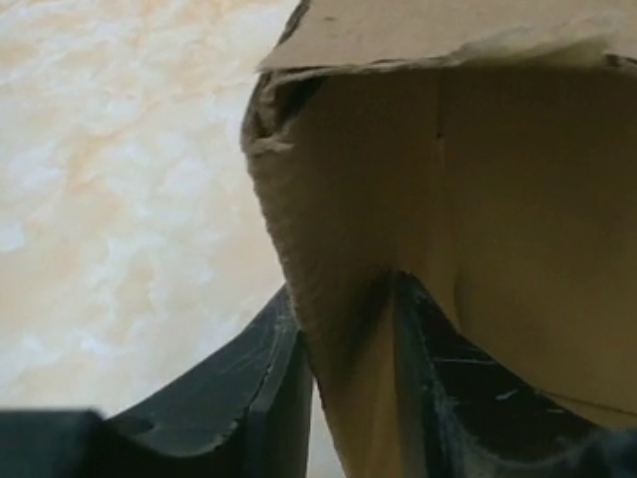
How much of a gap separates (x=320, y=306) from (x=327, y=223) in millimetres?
14

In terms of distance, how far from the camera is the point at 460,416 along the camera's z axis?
0.252ft

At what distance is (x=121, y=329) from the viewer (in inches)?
10.91

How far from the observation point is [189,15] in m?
0.395

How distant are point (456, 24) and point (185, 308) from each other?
218mm

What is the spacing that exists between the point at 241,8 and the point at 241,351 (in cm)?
32.7

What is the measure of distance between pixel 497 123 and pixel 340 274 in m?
0.060

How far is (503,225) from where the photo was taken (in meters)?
0.171

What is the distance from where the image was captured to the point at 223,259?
29.0cm

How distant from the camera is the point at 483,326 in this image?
0.204 metres

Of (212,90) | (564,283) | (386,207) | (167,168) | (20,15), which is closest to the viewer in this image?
(386,207)

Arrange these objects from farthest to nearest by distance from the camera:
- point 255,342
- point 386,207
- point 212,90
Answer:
point 212,90 > point 386,207 > point 255,342

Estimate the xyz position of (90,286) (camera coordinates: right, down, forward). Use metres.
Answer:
(-0.093, 0.019, 0.291)

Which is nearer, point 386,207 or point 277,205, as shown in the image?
point 277,205

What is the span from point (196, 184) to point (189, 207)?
0.013 meters

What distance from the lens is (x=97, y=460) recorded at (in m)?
0.037

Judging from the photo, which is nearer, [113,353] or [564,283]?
[564,283]

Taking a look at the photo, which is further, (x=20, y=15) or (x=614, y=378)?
(x=20, y=15)

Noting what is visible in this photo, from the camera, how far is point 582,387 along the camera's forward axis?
0.703 ft

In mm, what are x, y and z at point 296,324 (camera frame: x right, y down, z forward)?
(-3, 13, 113)

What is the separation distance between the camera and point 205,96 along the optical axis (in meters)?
0.352

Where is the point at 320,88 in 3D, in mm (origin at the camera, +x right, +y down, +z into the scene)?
(0, -19, 88)

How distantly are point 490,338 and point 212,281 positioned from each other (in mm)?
122
